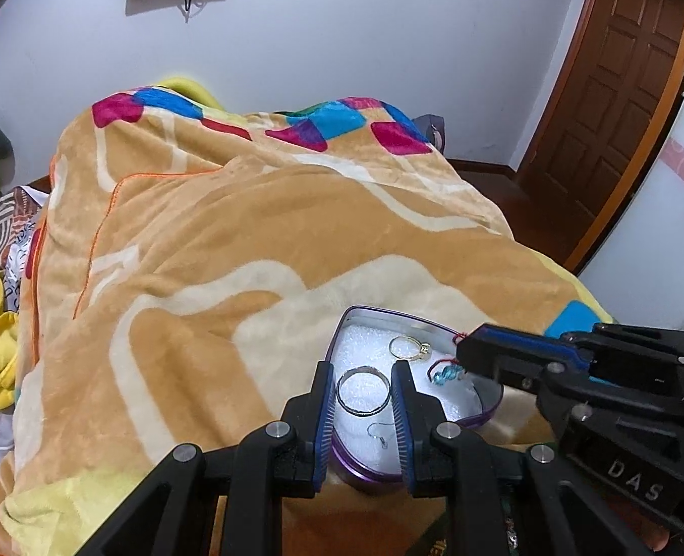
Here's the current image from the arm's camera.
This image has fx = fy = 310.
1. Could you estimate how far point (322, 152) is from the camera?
23.0 inches
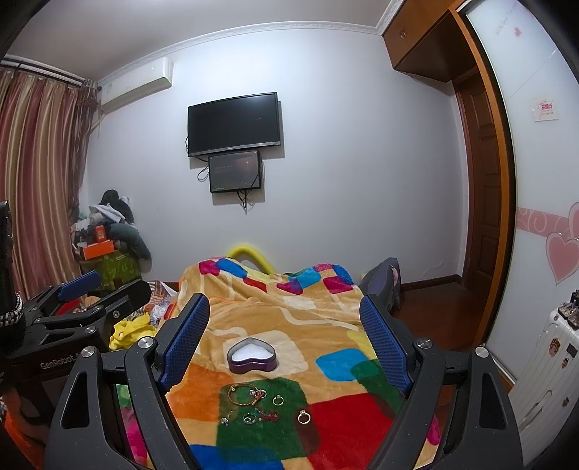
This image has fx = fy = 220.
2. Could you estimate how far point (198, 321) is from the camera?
4.3 inches
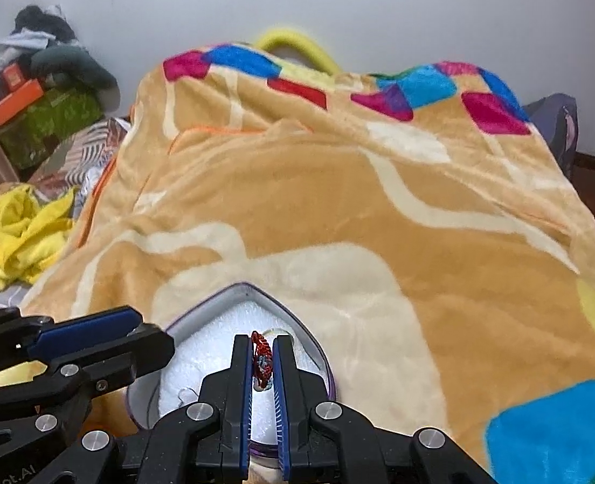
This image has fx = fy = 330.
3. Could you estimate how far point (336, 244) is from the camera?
8.9 inches
